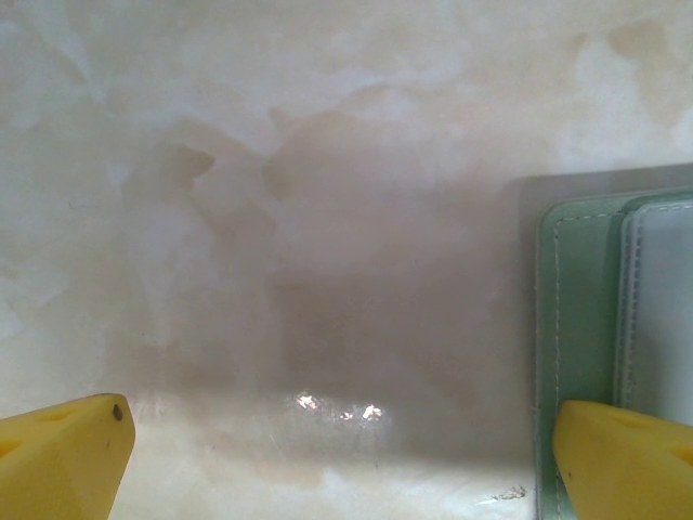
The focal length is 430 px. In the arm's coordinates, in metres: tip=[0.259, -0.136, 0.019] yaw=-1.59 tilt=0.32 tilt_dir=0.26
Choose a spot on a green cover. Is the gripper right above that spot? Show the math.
Green cover: at (578, 243)
Spot straight below the gripper: (346, 399)
Offset right in the picture ≈ 0.049 m
Offset up in the picture ≈ 0.039 m
Picture right, in the arm's axes = (cos(yaw), sin(yaw)) = (cos(-1.59), sin(-1.59)) = (-0.019, -1.000)
Picture up, in the arm's axes = (-sin(yaw), cos(yaw)) = (1.000, -0.019)
Move = offset right × picture right + offset up × picture up = 0.049 × (-0.019, -1.000) + 0.039 × (1.000, -0.019) = (0.038, -0.050) m
Goal = tip + move = (0.259, -0.136) + (0.038, -0.050) = (0.297, -0.186) m
Distance to move = √(0.038² + (-0.050)²) = 0.063 m
Lined up (within 0.02 m)? 0.063 ≥ 0.02, so no
